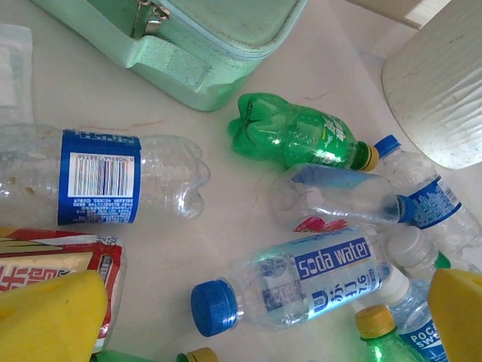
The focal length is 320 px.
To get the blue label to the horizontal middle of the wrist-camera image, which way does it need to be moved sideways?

right

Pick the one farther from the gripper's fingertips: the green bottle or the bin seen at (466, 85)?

the bin

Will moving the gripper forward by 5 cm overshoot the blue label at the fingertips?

no

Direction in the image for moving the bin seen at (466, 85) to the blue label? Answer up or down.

down

